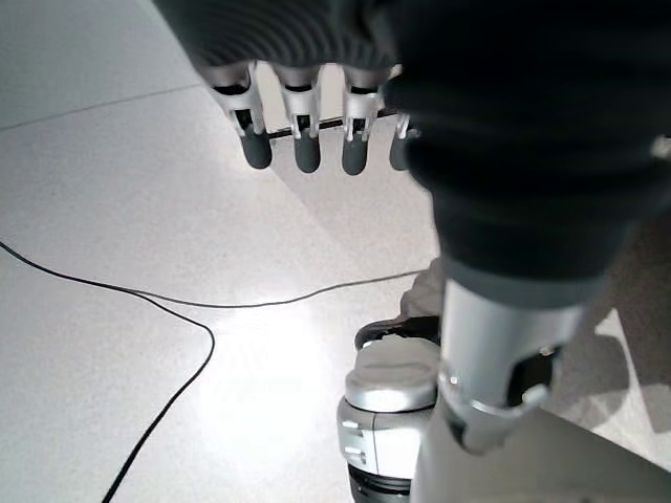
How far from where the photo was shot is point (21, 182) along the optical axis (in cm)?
72.3

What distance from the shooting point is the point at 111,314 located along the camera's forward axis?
25.24 inches

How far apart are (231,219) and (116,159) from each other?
0.30m

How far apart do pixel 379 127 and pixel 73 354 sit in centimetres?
74.5

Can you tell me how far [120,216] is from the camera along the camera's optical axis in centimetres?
67.8

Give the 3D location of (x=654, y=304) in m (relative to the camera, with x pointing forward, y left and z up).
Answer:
(0.526, -0.524, -0.042)

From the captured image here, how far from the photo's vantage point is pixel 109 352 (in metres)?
0.63

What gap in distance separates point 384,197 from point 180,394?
1.733 ft

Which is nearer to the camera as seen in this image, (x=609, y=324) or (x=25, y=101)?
(x=609, y=324)

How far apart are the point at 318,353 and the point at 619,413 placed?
494 mm

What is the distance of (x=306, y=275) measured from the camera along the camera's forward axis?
1.997 ft

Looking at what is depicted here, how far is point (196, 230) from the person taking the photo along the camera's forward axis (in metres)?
0.65

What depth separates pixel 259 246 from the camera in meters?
0.63

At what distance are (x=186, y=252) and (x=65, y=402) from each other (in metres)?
0.37

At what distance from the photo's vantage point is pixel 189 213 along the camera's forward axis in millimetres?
660

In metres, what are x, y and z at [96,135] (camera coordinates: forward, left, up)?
(0.719, 0.518, 0.316)

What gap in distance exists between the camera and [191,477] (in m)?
0.58

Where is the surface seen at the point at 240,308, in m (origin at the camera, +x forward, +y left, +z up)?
(0.613, 0.173, -0.058)

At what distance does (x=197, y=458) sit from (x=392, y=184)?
0.61m
